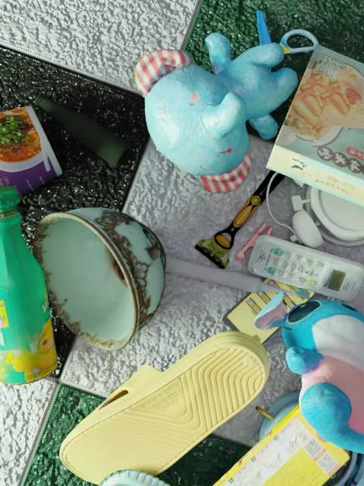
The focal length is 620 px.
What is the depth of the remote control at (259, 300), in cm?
73.8
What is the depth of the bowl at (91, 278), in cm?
67.8
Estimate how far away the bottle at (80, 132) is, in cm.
72.8
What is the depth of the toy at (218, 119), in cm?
69.4
